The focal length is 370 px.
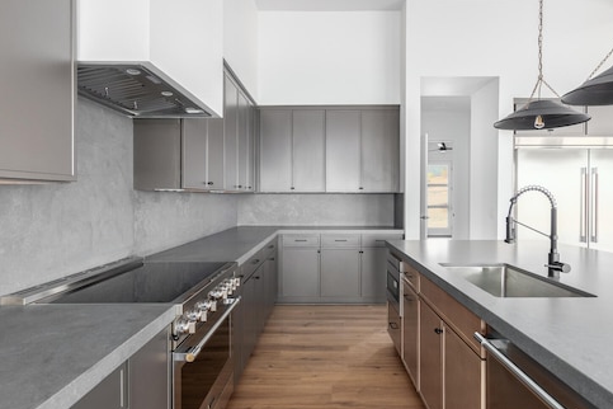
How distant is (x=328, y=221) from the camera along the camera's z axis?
5028mm

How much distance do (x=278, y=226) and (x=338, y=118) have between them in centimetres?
158

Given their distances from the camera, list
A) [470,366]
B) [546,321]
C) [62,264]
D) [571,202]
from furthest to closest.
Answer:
[571,202] > [62,264] > [470,366] > [546,321]

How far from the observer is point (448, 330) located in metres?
1.69

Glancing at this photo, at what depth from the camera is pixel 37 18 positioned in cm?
117

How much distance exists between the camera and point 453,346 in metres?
1.63

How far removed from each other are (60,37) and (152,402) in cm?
124

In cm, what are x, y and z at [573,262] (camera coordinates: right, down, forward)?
(153, 33, 207)

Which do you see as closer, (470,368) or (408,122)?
(470,368)

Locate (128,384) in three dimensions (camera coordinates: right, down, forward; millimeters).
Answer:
(-498, 506, 1092)

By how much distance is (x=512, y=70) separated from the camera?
14.0ft

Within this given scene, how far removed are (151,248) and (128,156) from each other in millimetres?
620

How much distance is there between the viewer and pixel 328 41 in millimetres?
4752

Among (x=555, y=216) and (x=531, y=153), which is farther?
(x=531, y=153)

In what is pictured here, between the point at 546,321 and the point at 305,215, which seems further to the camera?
the point at 305,215

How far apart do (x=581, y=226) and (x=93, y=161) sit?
4849 millimetres

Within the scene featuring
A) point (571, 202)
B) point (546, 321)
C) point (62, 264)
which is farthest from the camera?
point (571, 202)

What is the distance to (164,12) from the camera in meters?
1.53

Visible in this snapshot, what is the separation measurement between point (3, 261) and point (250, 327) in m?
1.70

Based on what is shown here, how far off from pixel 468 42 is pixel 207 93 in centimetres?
354

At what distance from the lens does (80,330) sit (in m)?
1.13

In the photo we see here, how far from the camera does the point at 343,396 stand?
8.04 ft

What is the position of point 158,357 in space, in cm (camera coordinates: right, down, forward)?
(-49, 51, 128)
